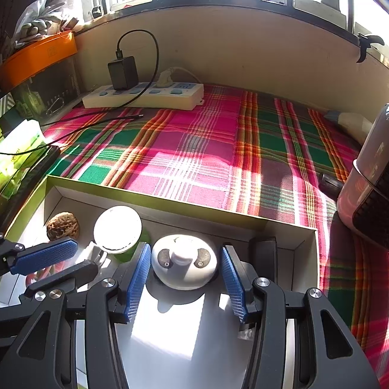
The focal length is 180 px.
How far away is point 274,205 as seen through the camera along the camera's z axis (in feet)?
0.524

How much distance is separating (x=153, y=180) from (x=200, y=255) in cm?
9.6

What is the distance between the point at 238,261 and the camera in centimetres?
9.4

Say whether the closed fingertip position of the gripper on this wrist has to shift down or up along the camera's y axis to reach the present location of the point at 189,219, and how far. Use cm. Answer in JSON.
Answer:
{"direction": "up", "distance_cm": 2.4}

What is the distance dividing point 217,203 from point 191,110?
183 millimetres

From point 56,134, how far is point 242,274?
0.370 m

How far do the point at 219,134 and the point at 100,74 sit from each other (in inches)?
16.09

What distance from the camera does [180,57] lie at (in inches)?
12.60

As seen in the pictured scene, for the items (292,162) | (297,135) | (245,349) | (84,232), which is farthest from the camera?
(297,135)

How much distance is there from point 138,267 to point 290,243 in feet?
0.352

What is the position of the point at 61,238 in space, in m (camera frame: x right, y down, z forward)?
(-0.099, 0.032, 0.109)

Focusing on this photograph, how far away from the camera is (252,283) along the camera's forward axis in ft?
0.252

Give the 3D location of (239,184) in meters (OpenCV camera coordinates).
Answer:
(0.043, -0.009, 0.174)

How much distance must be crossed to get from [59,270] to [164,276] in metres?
0.095

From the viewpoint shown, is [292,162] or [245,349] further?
[292,162]

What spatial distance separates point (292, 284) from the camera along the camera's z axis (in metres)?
0.112

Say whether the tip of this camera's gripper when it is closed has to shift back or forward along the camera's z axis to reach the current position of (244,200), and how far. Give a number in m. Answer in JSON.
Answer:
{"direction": "forward", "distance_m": 0.035}

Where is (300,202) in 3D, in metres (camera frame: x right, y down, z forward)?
(0.105, 0.008, 0.161)

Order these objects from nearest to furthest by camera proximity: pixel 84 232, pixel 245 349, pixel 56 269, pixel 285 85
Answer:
pixel 245 349 → pixel 56 269 → pixel 84 232 → pixel 285 85

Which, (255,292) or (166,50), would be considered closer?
(255,292)

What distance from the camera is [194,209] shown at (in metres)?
0.119

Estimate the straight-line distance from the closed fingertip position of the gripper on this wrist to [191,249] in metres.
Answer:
0.021

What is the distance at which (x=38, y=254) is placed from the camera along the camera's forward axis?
86mm

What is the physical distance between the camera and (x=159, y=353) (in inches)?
3.37

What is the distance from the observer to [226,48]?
0.283 metres

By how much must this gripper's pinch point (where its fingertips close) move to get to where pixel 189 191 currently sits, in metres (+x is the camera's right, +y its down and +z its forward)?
(0.003, -0.043, 0.042)
